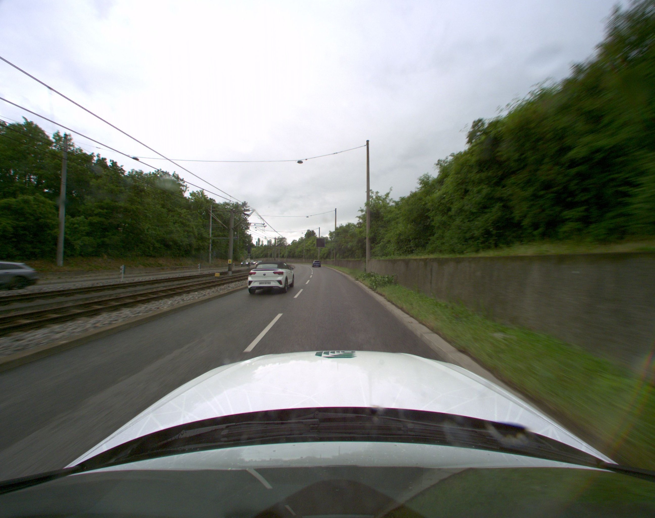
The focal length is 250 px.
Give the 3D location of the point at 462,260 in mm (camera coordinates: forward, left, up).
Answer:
(6421, -3412, -74)

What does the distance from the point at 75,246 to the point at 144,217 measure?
8.26m

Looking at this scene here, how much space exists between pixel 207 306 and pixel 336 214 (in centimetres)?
4377

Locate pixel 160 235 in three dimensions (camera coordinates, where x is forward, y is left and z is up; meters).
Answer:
(33.11, 23.24, 2.98)

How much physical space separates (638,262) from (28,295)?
690 inches

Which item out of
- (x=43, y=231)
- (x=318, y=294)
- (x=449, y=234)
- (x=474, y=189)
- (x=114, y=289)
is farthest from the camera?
(x=43, y=231)

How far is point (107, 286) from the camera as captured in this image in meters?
13.5

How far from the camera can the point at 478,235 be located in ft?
25.4

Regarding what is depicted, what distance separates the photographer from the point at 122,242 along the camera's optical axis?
28.9 meters

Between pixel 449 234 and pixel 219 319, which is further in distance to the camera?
pixel 449 234

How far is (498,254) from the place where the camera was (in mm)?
5636

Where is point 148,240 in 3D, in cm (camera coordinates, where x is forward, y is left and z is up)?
(3212, 2407, 219)

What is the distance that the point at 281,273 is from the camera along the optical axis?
10.9 metres

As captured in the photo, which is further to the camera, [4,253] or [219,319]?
[4,253]

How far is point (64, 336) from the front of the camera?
475cm

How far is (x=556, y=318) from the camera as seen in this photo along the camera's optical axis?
3761 mm

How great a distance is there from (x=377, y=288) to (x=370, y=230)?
1048 cm

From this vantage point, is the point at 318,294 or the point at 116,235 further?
the point at 116,235

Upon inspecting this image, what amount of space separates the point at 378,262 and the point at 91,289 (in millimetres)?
16104

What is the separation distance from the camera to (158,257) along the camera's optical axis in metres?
34.1

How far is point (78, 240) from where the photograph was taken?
23285mm

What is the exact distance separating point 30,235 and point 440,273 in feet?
97.1

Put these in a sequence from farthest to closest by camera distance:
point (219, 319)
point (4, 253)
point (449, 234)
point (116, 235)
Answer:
1. point (116, 235)
2. point (4, 253)
3. point (449, 234)
4. point (219, 319)
